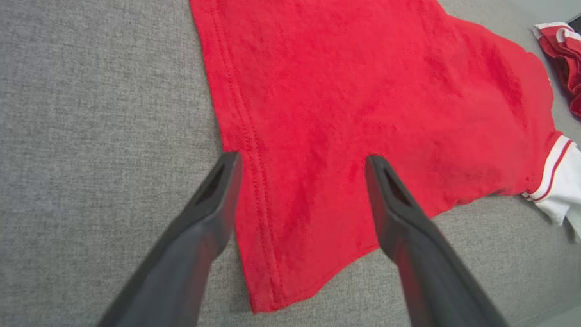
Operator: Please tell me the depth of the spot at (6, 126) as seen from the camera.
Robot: 12.6 cm
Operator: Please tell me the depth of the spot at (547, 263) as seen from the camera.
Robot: 29.9 cm
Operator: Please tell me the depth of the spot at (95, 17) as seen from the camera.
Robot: 15.4 cm
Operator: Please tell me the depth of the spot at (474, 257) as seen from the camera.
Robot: 24.4 cm
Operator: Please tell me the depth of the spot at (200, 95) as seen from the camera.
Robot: 16.9 cm
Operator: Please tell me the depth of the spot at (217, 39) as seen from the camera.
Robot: 18.1 cm
